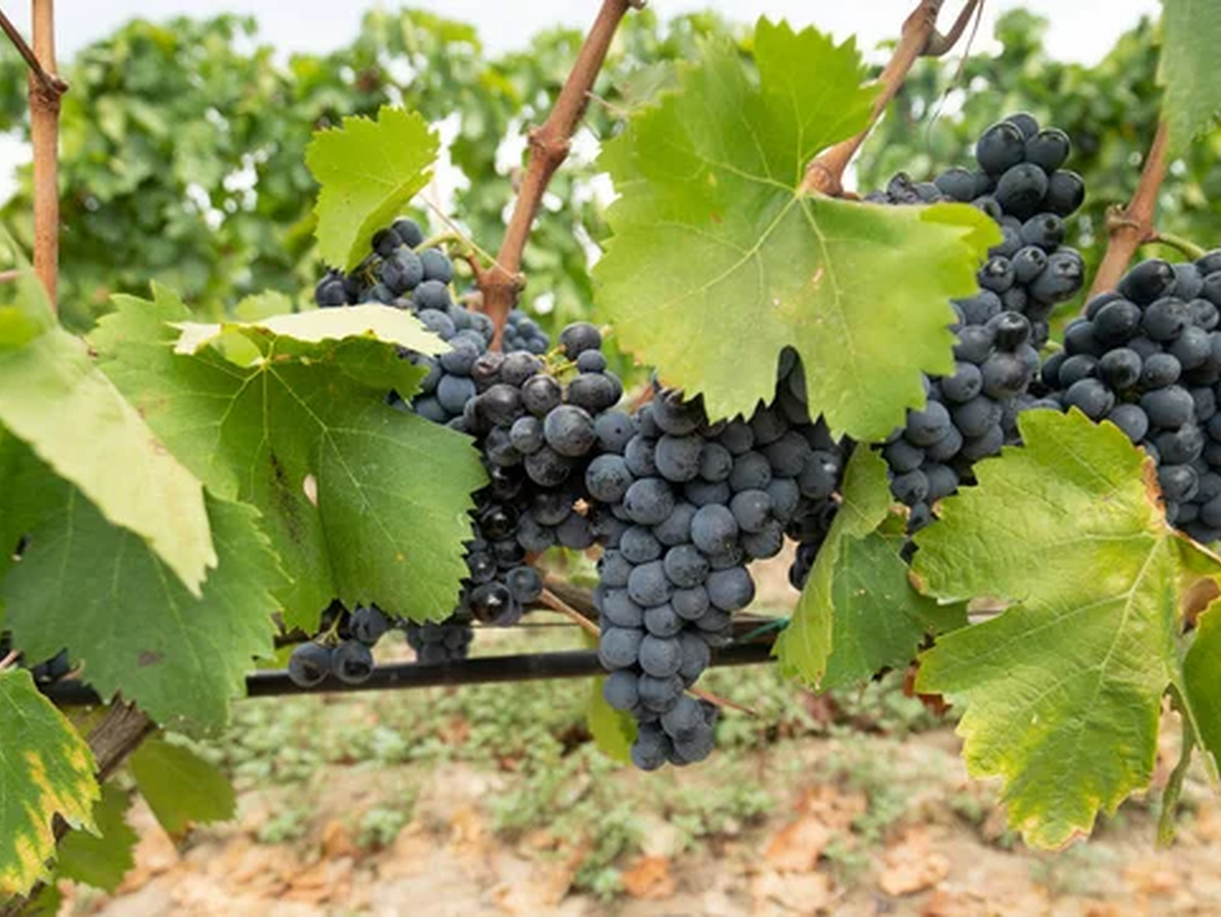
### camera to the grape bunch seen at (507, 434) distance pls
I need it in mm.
Its depth is about 404 mm.

